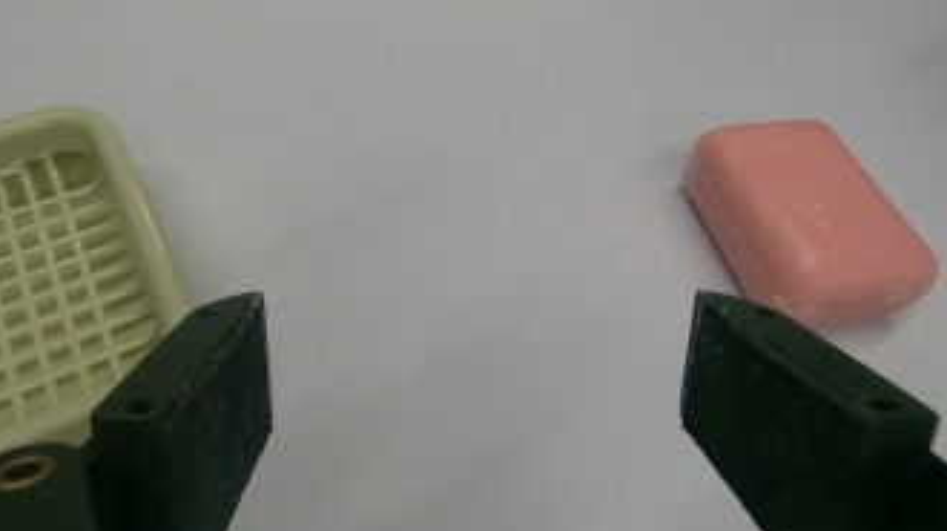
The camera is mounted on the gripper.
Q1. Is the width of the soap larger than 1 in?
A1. yep

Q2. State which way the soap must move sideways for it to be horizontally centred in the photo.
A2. left

